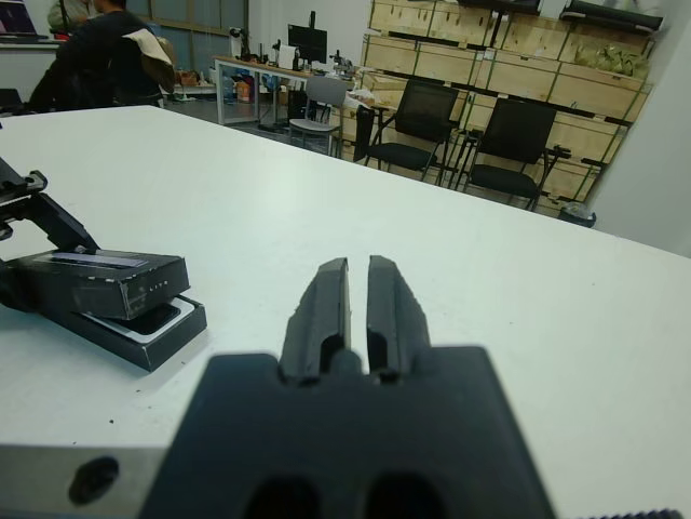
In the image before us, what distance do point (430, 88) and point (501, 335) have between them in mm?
2564

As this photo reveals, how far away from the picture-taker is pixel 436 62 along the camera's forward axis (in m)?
2.486

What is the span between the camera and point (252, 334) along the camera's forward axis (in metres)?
0.240

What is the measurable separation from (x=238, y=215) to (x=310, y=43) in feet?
13.027

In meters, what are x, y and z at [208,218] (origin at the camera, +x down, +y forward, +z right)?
(-0.069, 0.380, -0.175)

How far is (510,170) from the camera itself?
245.5 centimetres

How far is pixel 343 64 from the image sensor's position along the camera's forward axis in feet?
11.139

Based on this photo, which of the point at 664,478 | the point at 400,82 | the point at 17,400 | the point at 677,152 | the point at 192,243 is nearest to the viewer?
the point at 17,400

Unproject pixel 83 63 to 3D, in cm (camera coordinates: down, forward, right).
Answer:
(-119.4, 172.6, -152.2)

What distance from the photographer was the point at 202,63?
4.242 m

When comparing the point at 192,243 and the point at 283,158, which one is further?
the point at 283,158

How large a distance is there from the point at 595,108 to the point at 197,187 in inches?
106.35

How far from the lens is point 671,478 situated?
0.195 meters

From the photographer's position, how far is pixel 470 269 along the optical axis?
375 mm

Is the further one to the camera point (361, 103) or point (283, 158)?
point (361, 103)

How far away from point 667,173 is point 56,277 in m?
2.766

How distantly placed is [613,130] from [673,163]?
1.459 ft

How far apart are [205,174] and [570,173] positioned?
2.681 m

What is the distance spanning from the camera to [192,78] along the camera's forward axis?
3.898 m

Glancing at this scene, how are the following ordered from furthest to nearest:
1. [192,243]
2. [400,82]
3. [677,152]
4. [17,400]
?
[400,82], [677,152], [192,243], [17,400]

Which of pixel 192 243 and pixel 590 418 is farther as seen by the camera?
pixel 192 243

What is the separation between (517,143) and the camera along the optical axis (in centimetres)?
226.2

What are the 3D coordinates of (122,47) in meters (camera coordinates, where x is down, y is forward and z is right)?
(-1.295, 1.756, -1.316)
